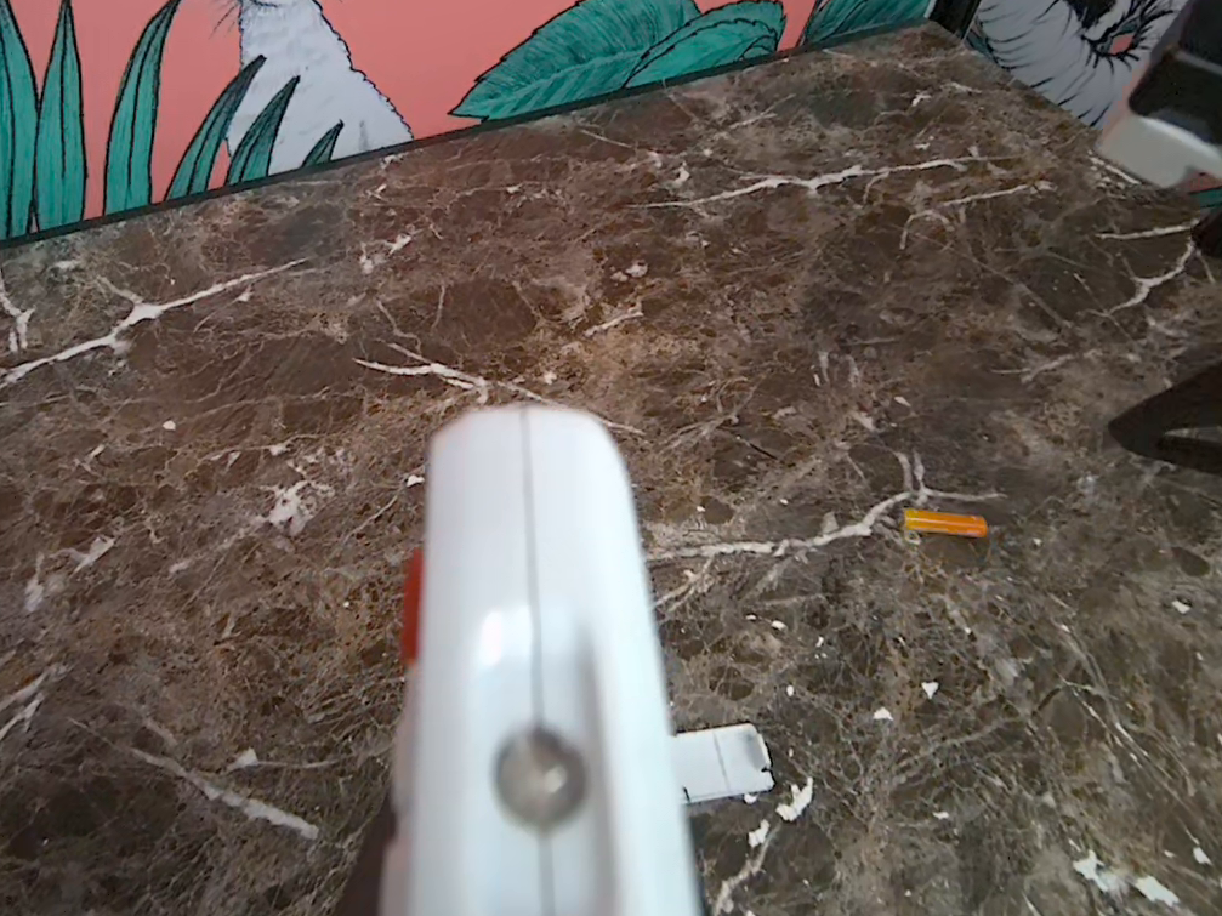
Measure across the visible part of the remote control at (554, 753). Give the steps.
Real size ≈ 2.2 cm
Opposite edges: (394, 767), (670, 743)
Size in the image = √((670 - 394)² + (767 - 743)²) = 277 px
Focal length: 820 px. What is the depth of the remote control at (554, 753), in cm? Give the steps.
Depth = focal length × real size / size in the image = 820 × 2.2 / 277 = 6.5 cm
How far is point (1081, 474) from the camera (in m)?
0.458
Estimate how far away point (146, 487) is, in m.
0.416
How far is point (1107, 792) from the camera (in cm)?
35.1
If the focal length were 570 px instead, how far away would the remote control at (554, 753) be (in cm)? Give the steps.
Depth = focal length × real size / size in the image = 570 × 2.2 / 277 = 4.5 cm
